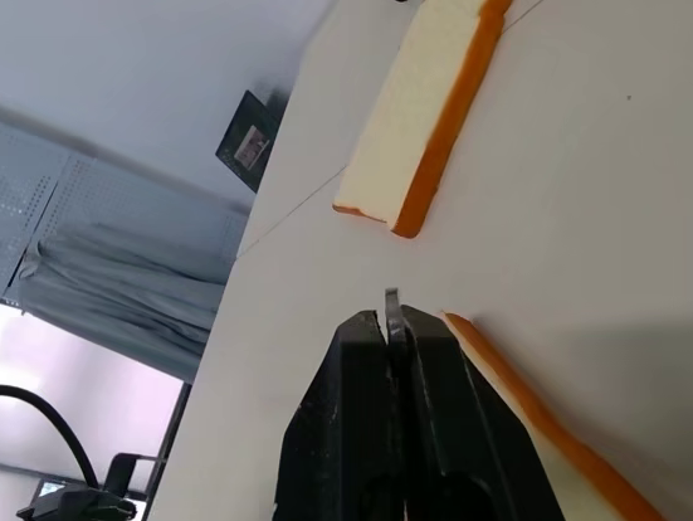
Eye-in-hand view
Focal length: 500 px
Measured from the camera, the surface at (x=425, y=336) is 7.8cm away.
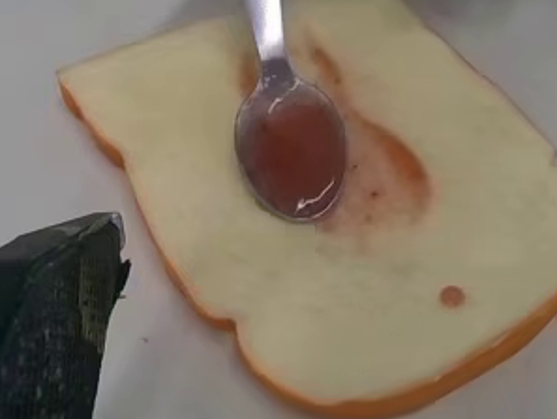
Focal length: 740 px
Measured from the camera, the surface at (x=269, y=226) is 19.4cm away.
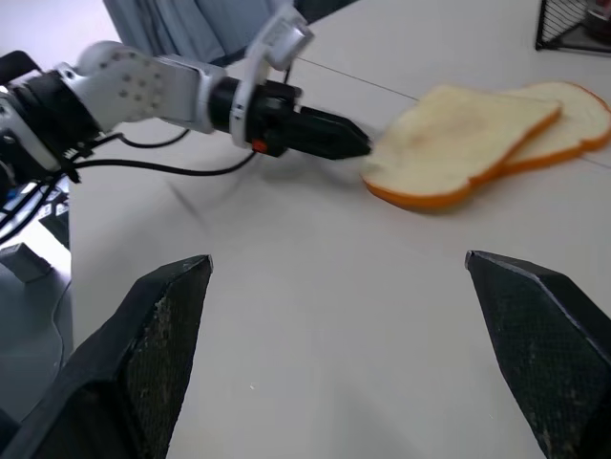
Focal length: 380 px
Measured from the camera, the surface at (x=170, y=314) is 7.3cm away.
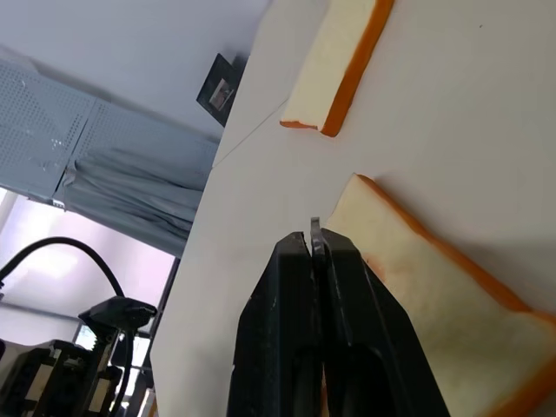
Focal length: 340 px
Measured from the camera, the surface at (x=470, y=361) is 8.5cm away.
